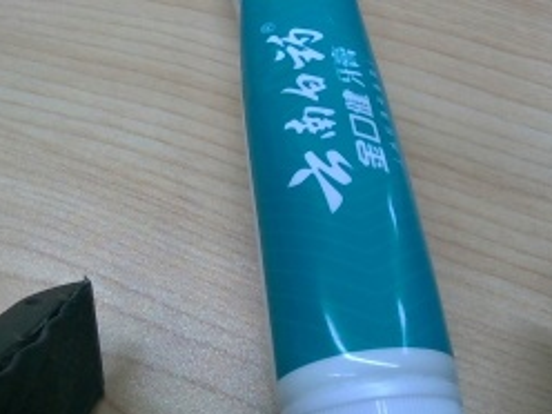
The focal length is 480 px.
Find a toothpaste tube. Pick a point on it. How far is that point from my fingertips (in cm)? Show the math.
Where the fingertips would meet: at (326, 303), depth ≈ 11.2 cm
Toothpaste tube: at (341, 248), depth ≈ 8.1 cm
Ahead = object depth - fingertip depth = 8.1 - 11.2 = -3.1 cm
Right of the fingertips ≈ 0.0 cm
Down from the fingertips ≈ -1.2 cm
Distance = sqrt(ahead^2 + right^2 + down^2) = sqrt((-3.1)^2 + 0.0^2 + (-1.2)^2) = 3.3 cm
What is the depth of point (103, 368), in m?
0.101
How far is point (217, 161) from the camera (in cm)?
12.3
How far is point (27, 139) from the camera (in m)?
0.127
